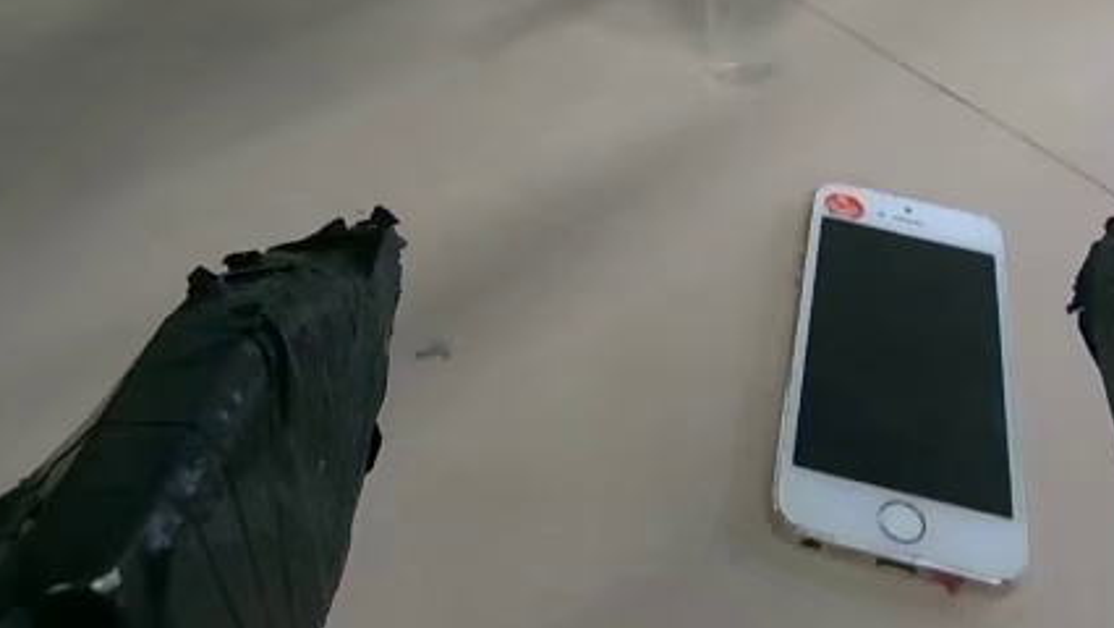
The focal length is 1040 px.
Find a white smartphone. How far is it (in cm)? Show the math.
Pixel: (898, 438)
Edges: (792, 366), (1010, 398)
Size in the image = √((1010 - 792)² + (398 - 366)²) = 220 px
Actual size ≈ 5.3 cm
Distance = focal length × actual size / size in the image = 1040 × 5.3 / 220 = 25.1 cm
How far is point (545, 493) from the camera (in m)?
0.215
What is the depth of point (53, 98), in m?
0.285
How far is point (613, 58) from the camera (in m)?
0.335
